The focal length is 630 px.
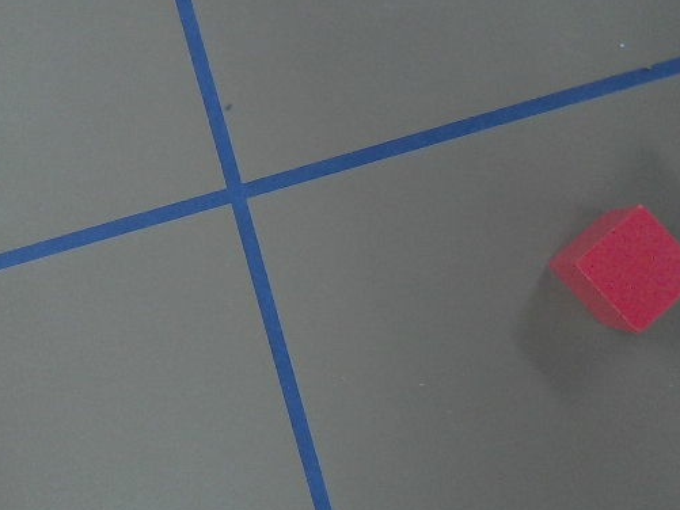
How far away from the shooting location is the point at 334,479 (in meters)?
0.397

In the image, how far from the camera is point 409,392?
0.398 meters

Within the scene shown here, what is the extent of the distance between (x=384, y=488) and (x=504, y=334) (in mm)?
121

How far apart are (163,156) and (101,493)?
0.219 meters

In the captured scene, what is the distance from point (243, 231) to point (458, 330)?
0.488 feet

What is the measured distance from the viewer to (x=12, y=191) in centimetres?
40.3

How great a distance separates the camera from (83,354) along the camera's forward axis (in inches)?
15.77

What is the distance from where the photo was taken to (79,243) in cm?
40.2

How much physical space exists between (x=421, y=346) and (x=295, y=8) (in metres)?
0.231

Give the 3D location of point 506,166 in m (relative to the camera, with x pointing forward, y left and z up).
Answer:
(0.399, -0.104, 0.056)

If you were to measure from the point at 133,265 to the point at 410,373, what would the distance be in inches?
7.45

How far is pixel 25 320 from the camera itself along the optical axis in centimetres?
40.1

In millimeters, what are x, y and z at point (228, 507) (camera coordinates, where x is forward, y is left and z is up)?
(398, 70, -159)

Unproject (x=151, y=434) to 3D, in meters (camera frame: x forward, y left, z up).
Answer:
(0.399, 0.120, -0.114)

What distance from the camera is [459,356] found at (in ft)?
1.304

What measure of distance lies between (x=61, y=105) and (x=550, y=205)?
32.1cm

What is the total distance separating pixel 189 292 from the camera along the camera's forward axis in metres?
0.400

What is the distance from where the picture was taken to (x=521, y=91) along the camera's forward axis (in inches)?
15.74
